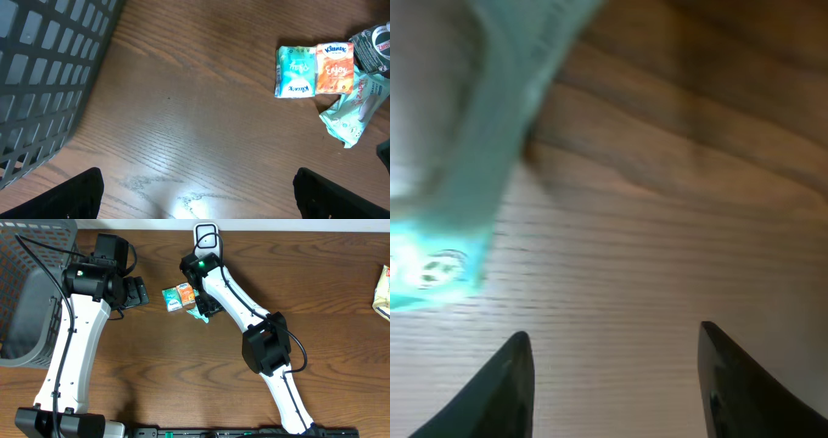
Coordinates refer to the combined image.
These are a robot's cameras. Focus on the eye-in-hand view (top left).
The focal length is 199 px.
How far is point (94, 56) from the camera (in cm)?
28.0
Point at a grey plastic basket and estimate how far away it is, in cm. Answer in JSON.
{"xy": [42, 79], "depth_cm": 19.1}
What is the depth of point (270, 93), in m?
0.319
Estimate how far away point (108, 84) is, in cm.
32.7
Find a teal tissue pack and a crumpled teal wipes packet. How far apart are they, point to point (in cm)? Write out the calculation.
Teal tissue pack: pixel (296, 72), depth ≈ 28.2 cm
Crumpled teal wipes packet: pixel (354, 109), depth ≈ 28.1 cm
Gap across the image ≈ 10.0 cm
Depth gap = 28.2 - 28.1 = 0.1 cm
Distance = √(gap across the image² + depth gap²) = √(10.0² + 0.1²) = 10.0 cm
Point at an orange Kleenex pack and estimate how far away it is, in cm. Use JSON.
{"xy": [334, 67], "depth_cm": 28.0}
